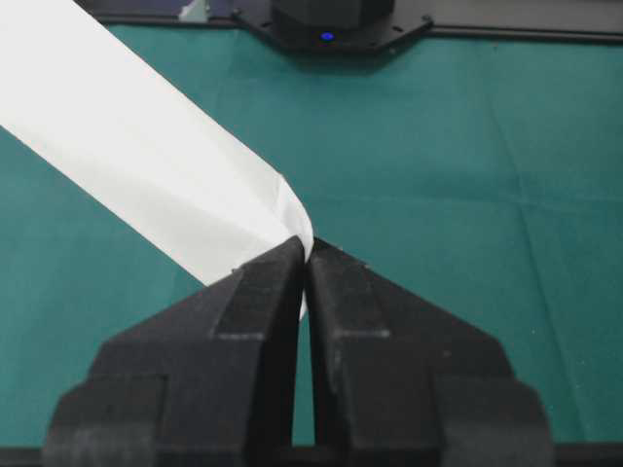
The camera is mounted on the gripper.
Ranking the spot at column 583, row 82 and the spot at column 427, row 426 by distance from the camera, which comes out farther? Out of the spot at column 583, row 82 and the spot at column 427, row 426, the one further from the camera is the spot at column 583, row 82.
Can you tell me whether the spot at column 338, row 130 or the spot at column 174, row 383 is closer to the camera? Between the spot at column 174, row 383 and the spot at column 338, row 130, the nearer to the camera turns out to be the spot at column 174, row 383.
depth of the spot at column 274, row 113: The distance from the camera to the spot at column 274, row 113 comes out to 15.7 inches.
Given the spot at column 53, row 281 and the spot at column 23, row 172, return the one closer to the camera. The spot at column 53, row 281 and the spot at column 23, row 172 differ in depth, and the closer of them is the spot at column 53, row 281.
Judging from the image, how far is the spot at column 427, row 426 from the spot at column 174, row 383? The spot at column 427, row 426 and the spot at column 174, row 383 are 1.3 inches apart.
